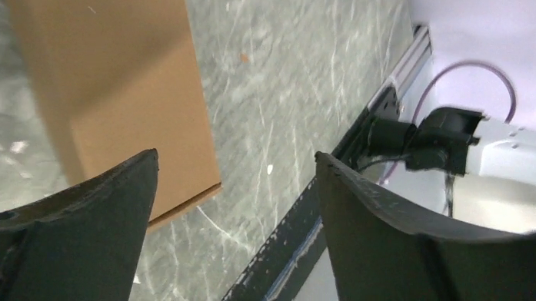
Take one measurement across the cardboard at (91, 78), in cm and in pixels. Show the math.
True size ≈ 10.4 cm
Edges: (34, 90), (195, 59)
Size in pixels = √((195 − 34)² + (90 − 59)²) = 164 px
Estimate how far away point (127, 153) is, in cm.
20.6
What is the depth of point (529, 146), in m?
0.374
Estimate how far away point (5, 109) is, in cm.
20.2
